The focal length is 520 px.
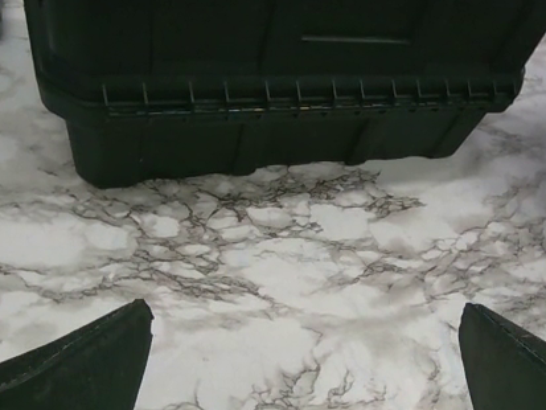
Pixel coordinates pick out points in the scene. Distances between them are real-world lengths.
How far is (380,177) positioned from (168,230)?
0.724 feet

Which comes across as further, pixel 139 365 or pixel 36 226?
pixel 36 226

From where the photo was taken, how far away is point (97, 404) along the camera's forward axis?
11.7cm

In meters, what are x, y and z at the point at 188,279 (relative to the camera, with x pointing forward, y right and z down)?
(0.412, -0.066, 0.059)

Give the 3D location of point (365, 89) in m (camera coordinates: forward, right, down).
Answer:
(0.420, 0.075, -0.092)

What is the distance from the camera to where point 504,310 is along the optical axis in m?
0.459

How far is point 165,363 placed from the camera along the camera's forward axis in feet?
1.206

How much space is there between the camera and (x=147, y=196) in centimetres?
45.2

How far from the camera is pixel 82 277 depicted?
1.296 feet

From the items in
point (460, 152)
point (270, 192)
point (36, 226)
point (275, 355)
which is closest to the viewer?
point (275, 355)

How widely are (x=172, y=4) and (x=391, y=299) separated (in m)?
0.282

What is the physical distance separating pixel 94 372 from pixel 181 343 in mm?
272

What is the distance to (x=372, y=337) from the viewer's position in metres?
0.412

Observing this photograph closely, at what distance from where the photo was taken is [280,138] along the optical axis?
46.0 centimetres

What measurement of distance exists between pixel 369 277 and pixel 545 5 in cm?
27.0

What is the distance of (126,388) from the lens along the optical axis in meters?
0.133

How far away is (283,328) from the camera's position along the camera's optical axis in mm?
402

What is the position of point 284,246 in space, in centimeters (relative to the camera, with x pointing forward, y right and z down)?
(45.0, 1.1, 3.7)

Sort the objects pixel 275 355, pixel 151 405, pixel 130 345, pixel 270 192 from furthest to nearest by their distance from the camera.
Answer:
pixel 270 192 > pixel 275 355 > pixel 151 405 > pixel 130 345

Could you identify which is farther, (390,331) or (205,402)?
(390,331)

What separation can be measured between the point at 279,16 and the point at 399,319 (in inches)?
10.05

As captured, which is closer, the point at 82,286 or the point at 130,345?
the point at 130,345

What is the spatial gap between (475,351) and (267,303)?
289mm
